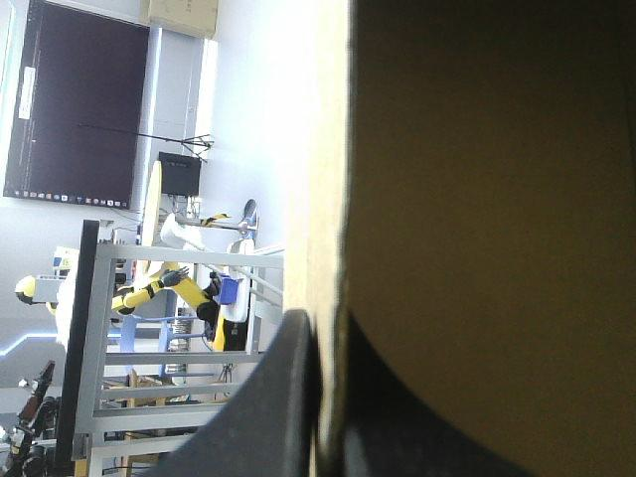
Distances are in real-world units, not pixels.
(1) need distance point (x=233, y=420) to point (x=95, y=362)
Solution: 1.95 metres
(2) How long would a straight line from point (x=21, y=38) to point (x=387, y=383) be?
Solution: 6.47 metres
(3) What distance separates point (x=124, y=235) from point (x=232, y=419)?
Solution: 5.84 metres
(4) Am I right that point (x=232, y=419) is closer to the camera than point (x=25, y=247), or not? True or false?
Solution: true
